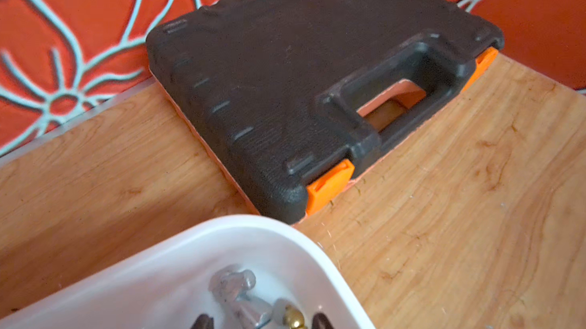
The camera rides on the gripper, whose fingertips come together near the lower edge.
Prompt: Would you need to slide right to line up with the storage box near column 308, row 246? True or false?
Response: True.

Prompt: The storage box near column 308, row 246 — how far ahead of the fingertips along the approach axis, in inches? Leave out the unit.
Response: 1.4

